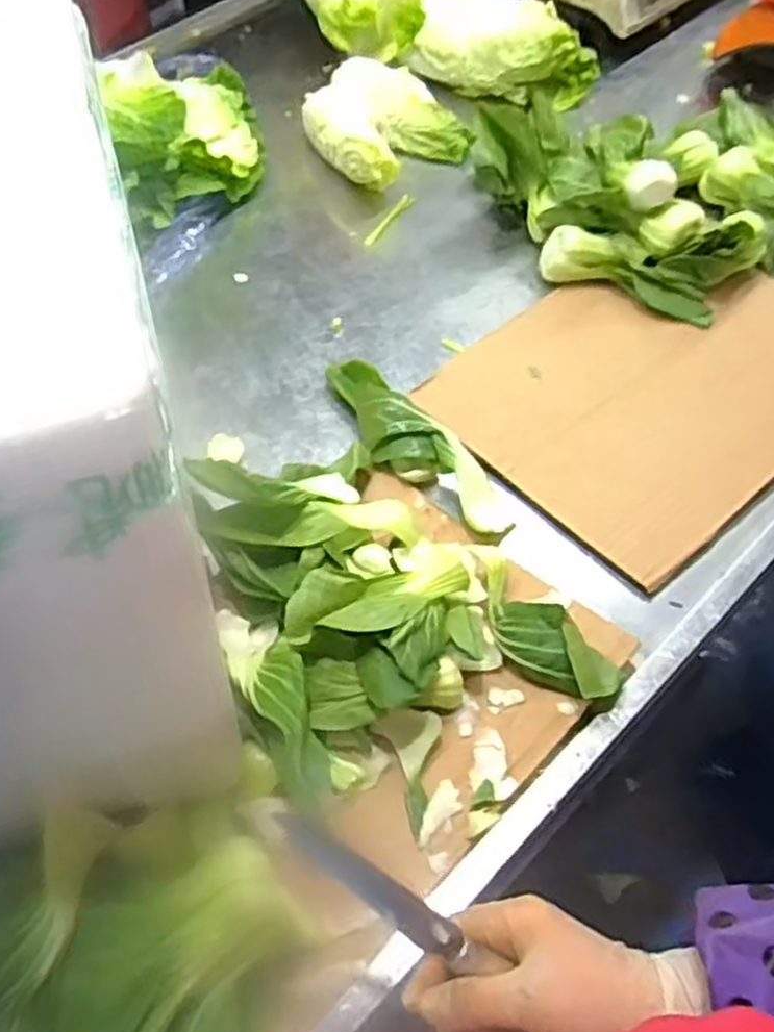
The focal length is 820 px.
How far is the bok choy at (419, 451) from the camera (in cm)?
71.7
